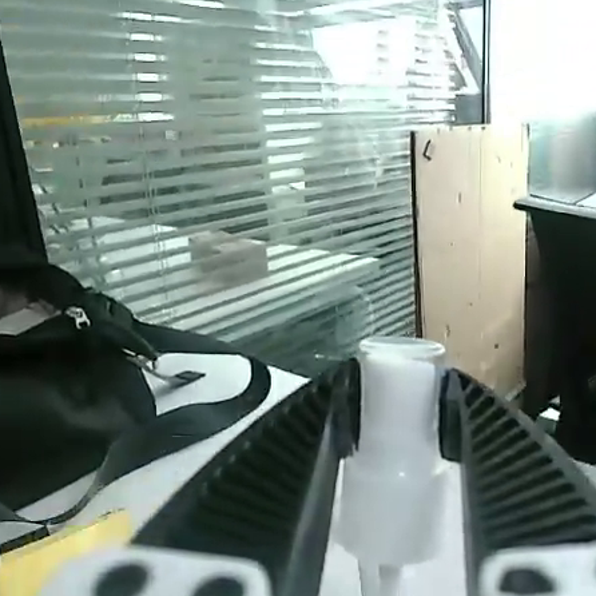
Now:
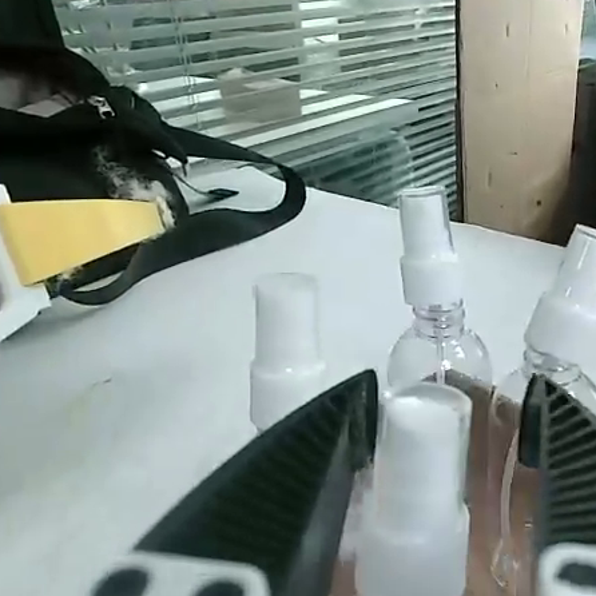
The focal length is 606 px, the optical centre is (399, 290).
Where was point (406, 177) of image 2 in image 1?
[368, 329]
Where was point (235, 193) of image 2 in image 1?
[202, 375]
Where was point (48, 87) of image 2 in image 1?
[27, 296]
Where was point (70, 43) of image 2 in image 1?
[49, 239]
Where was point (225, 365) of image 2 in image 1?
hidden
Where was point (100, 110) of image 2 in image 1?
[77, 321]
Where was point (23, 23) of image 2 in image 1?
[5, 230]
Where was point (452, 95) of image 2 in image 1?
[411, 251]
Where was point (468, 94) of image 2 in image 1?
[425, 255]
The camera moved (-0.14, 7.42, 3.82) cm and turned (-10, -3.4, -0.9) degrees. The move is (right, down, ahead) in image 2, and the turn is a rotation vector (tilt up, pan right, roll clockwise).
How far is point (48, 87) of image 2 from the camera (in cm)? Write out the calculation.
Same point in image 1: (27, 296)
Lens distortion: small
With the camera's turn undone = (27, 296) rotated by (10, 3.4, 0.9) degrees = (71, 185)
Disparity in y = 185 - 87 = 98 px
Pixels from centre = 185 - 290 = -105 px
Depth = (focal length * move down - pixels from centre * move ahead) / disparity = (606 * 7.42 - (-105) * 3.82) / 98 = (4496.52 - (-401.1)) / 98 = 4897.62 / 98 = 50.0 cm
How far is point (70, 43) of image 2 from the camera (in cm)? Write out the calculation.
Same point in image 1: (49, 239)
Lens distortion: small
With the camera's turn undone = (49, 239) rotated by (10, 3.4, 0.9) degrees = (87, 128)
Disparity in y = 128 - 43 = 85 px
Pixels from centre = 128 - 290 = -162 px
Depth = (focal length * move down - pixels from centre * move ahead) / disparity = (606 * 7.42 - (-162) * 3.82) / 85 = (4496.52 - (-618.84)) / 85 = 5115.36 / 85 = 60.2 cm
